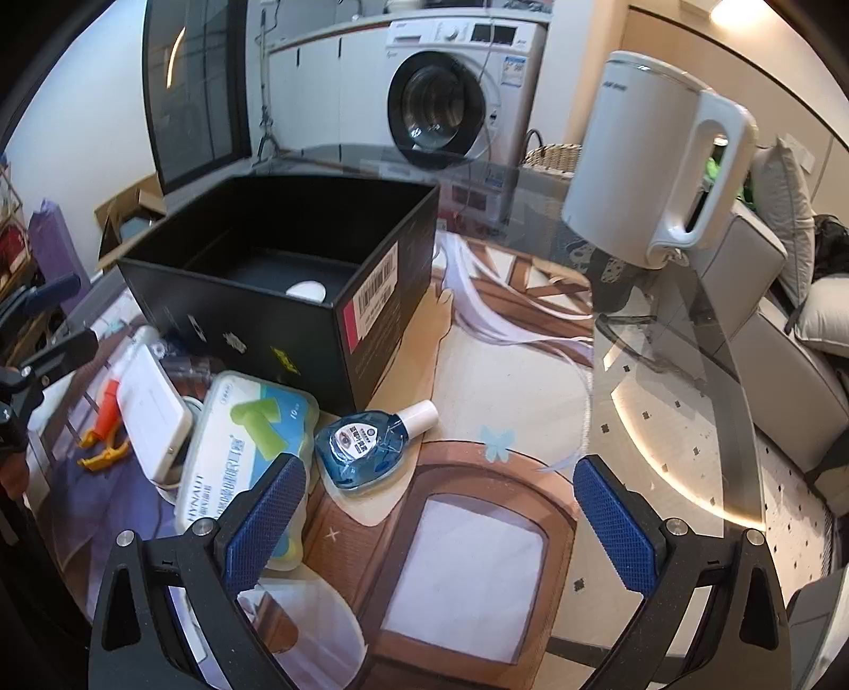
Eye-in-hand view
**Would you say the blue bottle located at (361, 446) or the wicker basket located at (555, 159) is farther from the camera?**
the wicker basket

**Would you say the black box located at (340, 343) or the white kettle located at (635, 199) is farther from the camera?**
the white kettle

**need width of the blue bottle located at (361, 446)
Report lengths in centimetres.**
2.7 centimetres

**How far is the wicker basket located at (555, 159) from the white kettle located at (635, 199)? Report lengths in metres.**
0.709 metres

